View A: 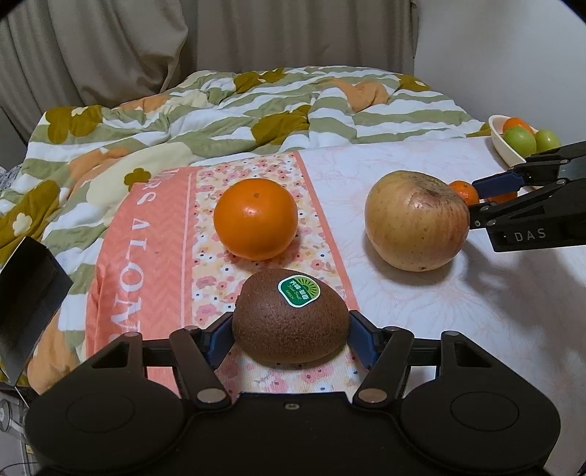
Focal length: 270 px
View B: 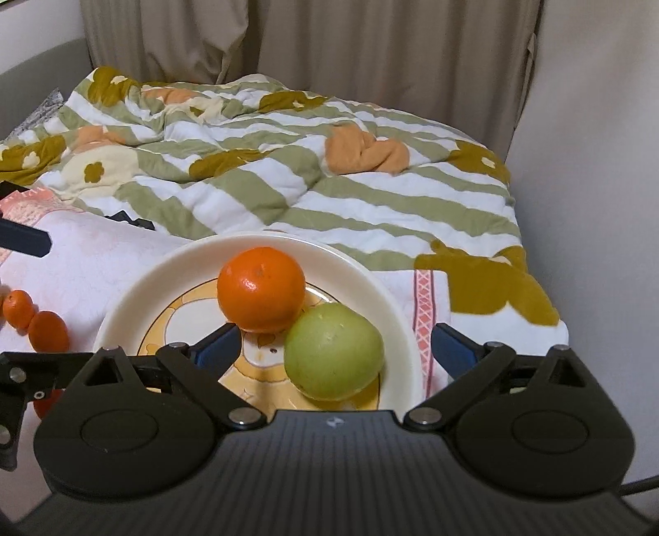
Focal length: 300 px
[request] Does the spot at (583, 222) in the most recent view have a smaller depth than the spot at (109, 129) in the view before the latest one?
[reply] yes
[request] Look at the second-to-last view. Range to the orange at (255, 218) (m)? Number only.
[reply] 0.169
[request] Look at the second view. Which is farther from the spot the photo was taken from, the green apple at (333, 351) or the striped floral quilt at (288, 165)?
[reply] striped floral quilt
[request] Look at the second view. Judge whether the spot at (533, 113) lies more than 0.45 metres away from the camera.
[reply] yes
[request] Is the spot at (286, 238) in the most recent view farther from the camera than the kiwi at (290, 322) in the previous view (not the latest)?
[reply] yes
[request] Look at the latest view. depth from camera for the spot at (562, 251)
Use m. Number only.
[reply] 0.619
